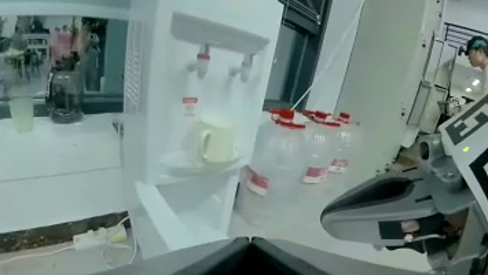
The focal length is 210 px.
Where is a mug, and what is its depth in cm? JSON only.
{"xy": [215, 135], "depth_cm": 41.4}
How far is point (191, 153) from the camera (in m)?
0.453
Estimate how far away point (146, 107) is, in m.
0.359
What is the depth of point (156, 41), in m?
0.316
